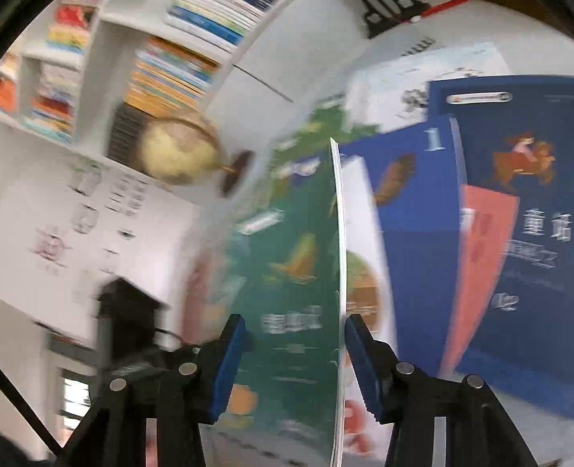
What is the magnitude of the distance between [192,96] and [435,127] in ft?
2.050

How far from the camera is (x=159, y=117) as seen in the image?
0.446 meters

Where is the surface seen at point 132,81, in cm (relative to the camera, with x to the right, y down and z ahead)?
(-42.8, -43.5, 48.8)

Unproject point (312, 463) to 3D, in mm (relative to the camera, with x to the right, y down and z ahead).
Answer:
(21, 191, 138)

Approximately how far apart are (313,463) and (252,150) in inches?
24.48

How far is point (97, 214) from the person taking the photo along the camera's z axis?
59.84 inches

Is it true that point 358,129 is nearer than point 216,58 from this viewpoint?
Yes

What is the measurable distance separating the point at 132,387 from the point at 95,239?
1.956m

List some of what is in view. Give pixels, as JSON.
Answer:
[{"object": "bookshelf", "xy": [101, 46]}]

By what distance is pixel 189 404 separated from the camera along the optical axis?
0.193 feet

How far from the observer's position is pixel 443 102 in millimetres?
159

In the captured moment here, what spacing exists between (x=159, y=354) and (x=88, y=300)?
1.736 meters

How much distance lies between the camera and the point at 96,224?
1.489 m

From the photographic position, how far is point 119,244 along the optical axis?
1.566m

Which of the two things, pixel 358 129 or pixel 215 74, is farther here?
pixel 215 74

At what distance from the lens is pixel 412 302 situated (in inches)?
5.15

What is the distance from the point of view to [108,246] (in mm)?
1503

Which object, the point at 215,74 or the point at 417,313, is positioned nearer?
the point at 417,313
